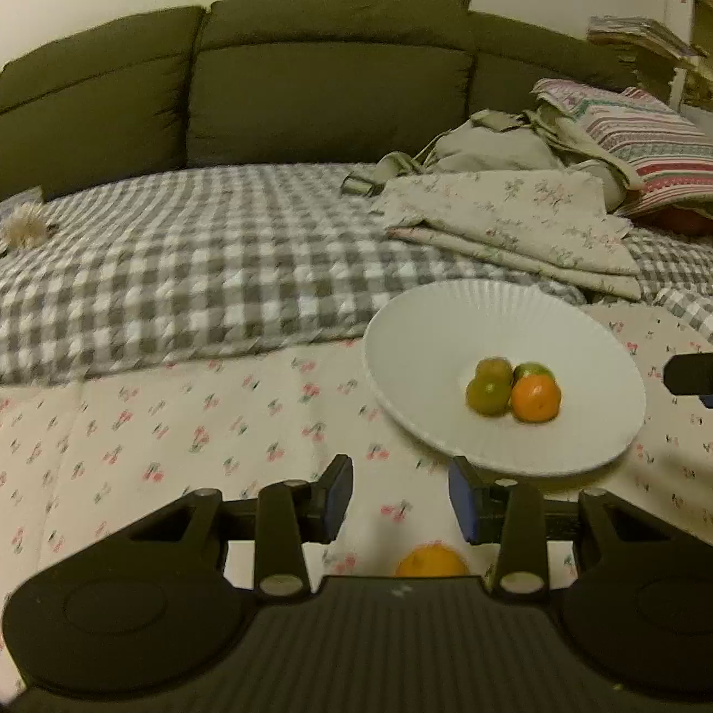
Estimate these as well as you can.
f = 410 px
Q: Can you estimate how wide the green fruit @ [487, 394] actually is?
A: I'd say 1.2 in.
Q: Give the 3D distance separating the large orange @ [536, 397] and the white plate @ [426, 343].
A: Just about 3.8 in.
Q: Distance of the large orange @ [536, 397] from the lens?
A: It's roughly 10.5 in from the lens.
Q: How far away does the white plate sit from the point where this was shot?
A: Looks like 12.6 in.
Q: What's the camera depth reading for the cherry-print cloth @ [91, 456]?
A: Depth: 8.9 in.
